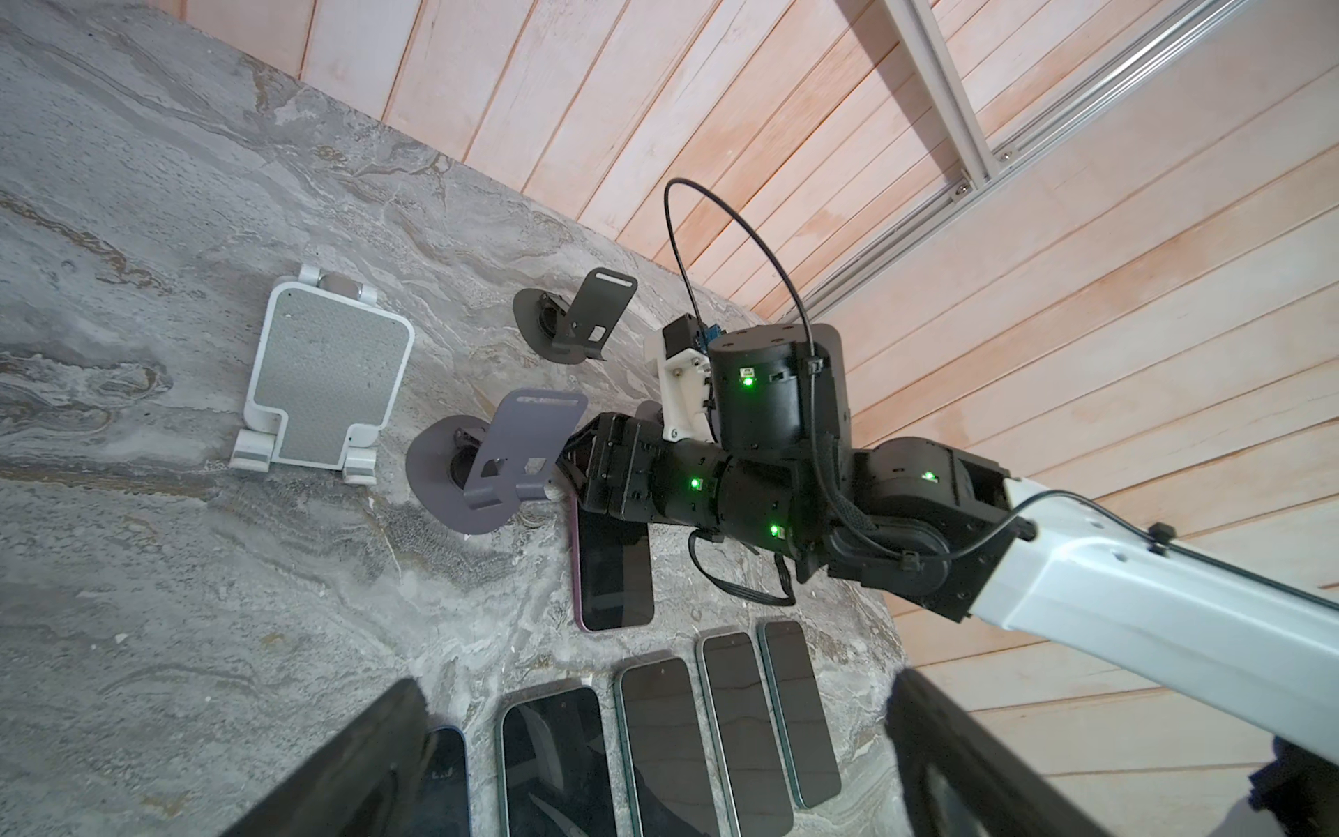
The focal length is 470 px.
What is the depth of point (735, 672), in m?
0.422
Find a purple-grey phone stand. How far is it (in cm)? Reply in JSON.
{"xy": [537, 416], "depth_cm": 27.8}
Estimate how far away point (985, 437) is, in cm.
70.0
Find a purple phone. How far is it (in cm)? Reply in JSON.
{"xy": [611, 545], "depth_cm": 39.5}
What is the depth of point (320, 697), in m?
0.234
